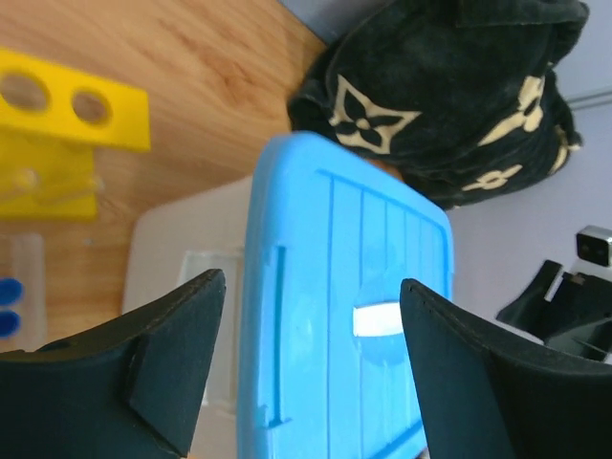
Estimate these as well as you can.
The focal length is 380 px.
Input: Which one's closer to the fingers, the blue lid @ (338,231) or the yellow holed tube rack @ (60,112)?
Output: blue lid
